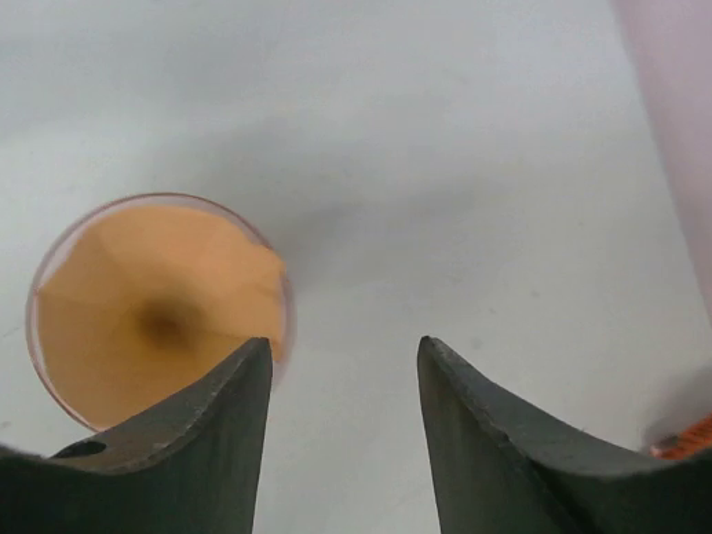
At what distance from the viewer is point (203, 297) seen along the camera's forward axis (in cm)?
31.3

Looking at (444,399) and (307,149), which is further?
(307,149)

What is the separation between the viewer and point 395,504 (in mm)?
468

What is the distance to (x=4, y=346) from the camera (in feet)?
1.326

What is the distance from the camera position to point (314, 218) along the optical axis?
477mm

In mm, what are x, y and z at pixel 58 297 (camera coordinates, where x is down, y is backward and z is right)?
(14, -246, -138)

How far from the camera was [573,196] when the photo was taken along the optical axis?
1.802 ft

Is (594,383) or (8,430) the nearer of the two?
(8,430)

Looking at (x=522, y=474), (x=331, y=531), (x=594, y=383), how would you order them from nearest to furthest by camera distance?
(x=522, y=474), (x=331, y=531), (x=594, y=383)

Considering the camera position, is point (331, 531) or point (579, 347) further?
point (579, 347)

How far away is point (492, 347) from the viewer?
508 millimetres

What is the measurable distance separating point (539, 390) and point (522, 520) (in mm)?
491

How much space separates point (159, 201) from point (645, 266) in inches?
19.75

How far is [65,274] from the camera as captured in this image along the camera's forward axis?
24.5 centimetres

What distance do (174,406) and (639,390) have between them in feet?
1.851

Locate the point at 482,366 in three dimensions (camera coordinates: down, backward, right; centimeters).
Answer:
(9.4, -50.4, 11.9)

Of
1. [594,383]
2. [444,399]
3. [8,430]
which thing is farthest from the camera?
[594,383]

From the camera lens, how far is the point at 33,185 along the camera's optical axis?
0.422 metres

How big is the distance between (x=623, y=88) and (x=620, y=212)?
0.443 feet

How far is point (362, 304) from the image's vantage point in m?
0.480

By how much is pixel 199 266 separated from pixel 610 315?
42.4cm

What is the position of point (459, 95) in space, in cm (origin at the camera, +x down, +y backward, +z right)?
(-16.5, -52.8, 10.0)

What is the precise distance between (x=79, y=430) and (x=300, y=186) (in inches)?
10.56
